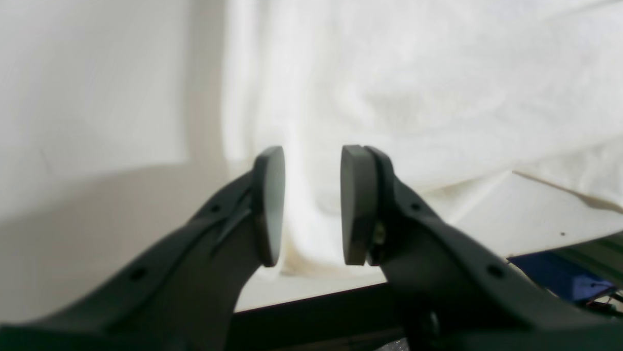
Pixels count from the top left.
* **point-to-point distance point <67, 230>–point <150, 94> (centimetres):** 9.5
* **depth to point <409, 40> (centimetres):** 15.4
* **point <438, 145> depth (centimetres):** 16.8
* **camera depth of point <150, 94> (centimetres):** 15.4
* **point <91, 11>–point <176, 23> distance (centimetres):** 4.4
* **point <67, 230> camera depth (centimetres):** 16.6
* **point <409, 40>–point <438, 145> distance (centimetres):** 6.2
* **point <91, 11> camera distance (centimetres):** 14.8
